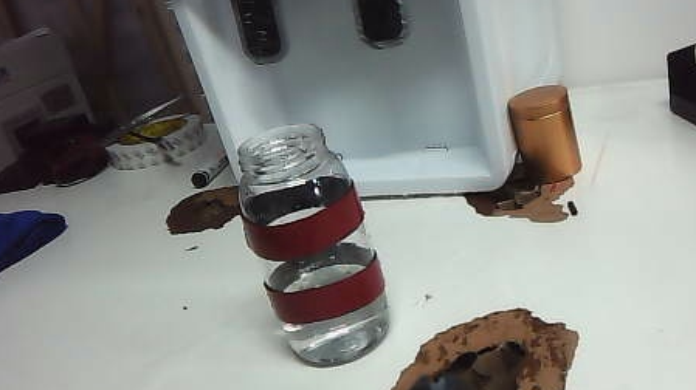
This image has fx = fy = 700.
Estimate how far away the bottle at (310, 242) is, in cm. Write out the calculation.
True size ≈ 13.6 cm
Edges: (270, 130), (353, 360)
Apparent size = √((353 - 270)² + (360 - 130)²) = 245 px
Depth = focal length × true size / apparent size = 700 × 13.6 / 245 = 38.9 cm
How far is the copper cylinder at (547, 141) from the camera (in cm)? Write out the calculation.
True size ≈ 7.2 cm
Edges: (534, 89), (557, 179)
Apparent size = √((557 - 534)² + (179 - 89)²) = 93 px
Depth = focal length × true size / apparent size = 700 × 7.2 / 93 = 54.2 cm
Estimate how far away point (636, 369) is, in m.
0.343
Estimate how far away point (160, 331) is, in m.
0.474
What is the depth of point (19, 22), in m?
1.962
